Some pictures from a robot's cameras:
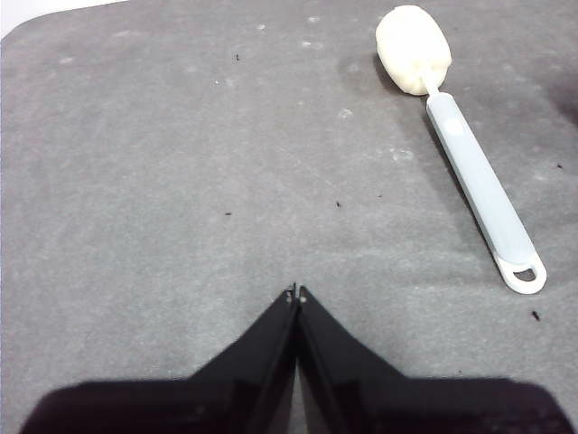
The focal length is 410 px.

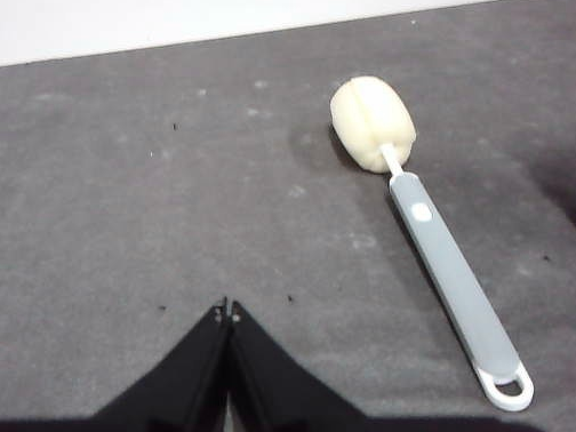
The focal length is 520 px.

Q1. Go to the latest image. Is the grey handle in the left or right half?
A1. right

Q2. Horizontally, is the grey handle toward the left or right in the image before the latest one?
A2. right

